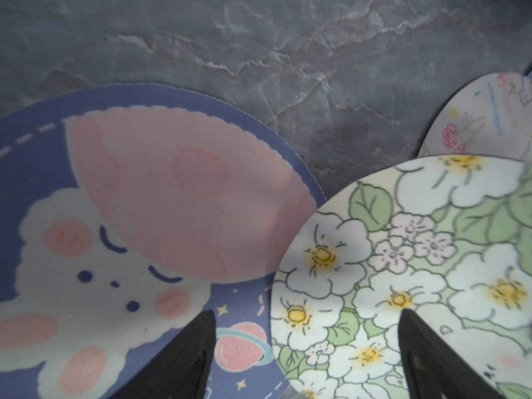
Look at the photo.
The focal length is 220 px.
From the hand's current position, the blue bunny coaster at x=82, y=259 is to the left.
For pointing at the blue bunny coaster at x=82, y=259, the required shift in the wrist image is up.
